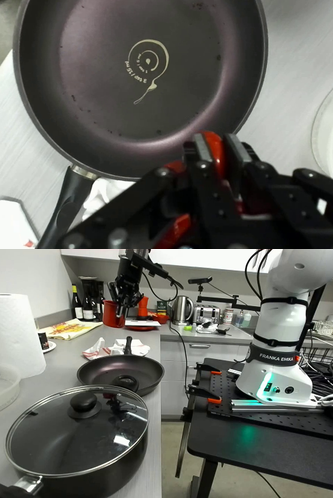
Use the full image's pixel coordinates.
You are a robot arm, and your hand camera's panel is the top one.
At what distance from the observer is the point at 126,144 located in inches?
15.78

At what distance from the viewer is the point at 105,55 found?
14.19 inches

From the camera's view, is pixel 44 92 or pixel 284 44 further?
pixel 284 44

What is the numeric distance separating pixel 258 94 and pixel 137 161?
193mm

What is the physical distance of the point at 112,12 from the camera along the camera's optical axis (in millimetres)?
348

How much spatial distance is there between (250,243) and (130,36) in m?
0.333

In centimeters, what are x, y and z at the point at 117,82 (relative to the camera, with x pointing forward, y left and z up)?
(37.5, 6.8, 5.7)

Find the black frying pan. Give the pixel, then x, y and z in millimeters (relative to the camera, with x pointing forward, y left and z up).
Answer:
(148, 111), at (402, 26, 20)

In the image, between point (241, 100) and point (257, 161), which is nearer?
point (257, 161)

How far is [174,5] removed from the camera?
1.206 ft

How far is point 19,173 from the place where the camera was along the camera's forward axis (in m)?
0.385

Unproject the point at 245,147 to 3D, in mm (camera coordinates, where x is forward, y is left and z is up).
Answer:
(152, -44, -12)

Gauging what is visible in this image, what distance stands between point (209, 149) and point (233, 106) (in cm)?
27.5

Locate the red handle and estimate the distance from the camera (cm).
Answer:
(215, 140), 16.3 cm

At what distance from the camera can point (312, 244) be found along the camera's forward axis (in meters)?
0.077

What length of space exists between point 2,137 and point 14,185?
0.238ft

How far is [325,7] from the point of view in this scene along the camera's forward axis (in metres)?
0.435

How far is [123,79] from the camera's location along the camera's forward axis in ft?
1.235

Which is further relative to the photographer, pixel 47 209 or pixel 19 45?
pixel 47 209
